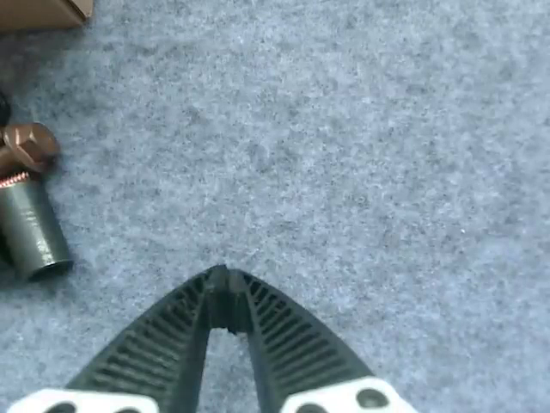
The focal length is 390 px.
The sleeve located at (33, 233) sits 5.5 inches from the camera.
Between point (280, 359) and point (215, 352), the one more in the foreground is point (280, 359).
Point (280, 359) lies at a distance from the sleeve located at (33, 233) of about 4.1 inches.
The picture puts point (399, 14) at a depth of 5.9 inches.
